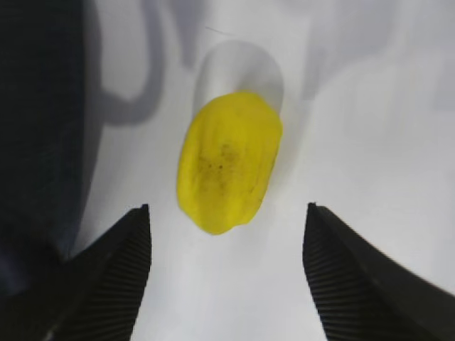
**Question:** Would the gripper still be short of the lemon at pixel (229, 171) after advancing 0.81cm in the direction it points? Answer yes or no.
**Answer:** Yes

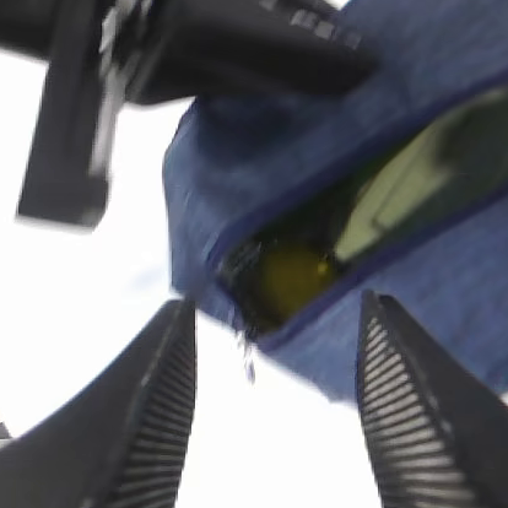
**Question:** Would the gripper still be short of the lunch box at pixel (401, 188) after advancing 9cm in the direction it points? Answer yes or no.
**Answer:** No

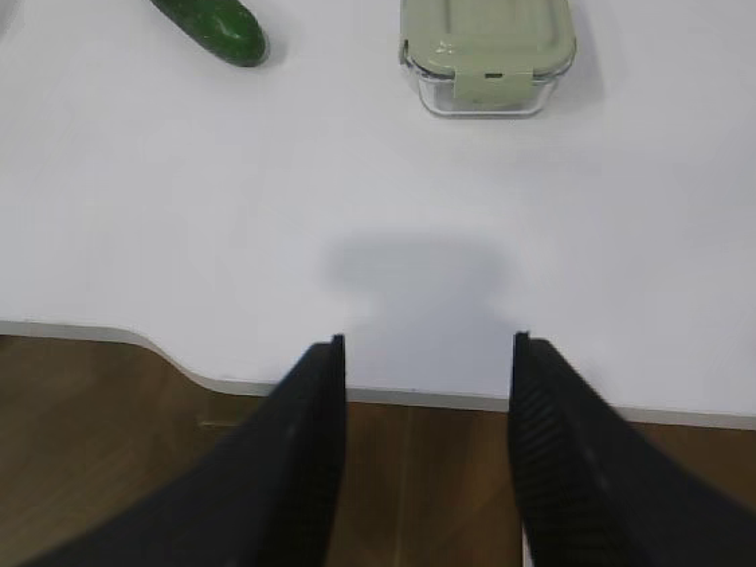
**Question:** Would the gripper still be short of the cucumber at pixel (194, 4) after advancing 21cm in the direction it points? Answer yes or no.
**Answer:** Yes

